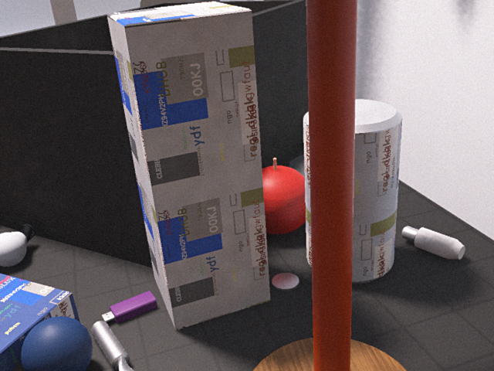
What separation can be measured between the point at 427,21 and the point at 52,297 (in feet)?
2.581

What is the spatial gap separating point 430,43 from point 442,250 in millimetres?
605

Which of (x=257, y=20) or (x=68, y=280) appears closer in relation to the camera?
(x=68, y=280)

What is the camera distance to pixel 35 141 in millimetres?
416

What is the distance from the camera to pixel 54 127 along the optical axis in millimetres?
397

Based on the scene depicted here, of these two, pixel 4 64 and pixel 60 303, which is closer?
pixel 60 303

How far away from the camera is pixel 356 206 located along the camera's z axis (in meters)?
0.340

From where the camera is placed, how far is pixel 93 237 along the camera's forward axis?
43.1cm

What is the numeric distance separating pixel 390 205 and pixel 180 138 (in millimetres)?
156

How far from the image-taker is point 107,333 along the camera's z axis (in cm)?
32.6

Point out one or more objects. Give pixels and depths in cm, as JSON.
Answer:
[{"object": "plug", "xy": [434, 243], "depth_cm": 39.0}, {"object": "box", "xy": [196, 153], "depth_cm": 29.7}]

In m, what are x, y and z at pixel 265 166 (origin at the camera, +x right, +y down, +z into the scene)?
(0.019, -0.020, 0.533)

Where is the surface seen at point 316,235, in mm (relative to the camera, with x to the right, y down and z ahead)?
(30, 22, 223)

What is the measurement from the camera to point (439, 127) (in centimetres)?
90.8

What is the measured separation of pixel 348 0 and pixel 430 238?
0.262 metres

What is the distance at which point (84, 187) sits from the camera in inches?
16.13

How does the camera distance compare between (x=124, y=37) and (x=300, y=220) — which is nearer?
(x=124, y=37)

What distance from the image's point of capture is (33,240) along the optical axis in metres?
0.464
